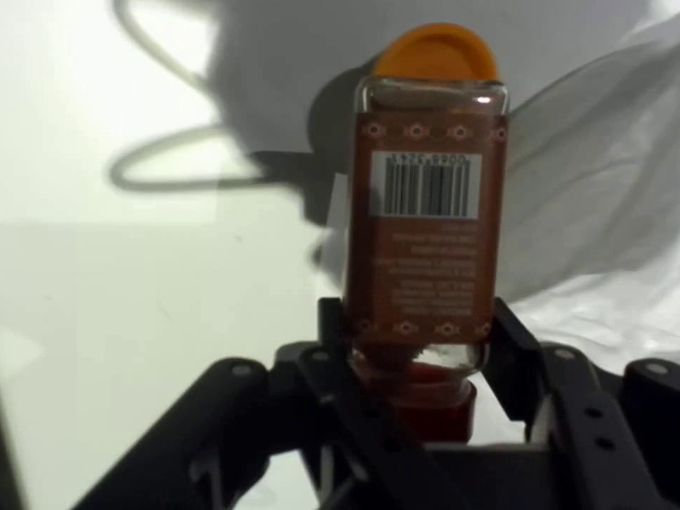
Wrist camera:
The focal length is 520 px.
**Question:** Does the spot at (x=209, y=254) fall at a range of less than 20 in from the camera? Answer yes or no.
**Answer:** Yes.

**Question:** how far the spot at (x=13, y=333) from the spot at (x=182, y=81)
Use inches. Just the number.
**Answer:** 7.0

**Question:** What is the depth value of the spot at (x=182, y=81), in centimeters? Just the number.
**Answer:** 24.8

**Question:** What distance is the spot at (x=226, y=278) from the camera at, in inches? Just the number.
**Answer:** 11.6

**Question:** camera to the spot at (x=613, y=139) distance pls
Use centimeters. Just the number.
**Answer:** 27.9

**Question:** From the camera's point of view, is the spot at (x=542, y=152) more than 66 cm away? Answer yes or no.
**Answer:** No.

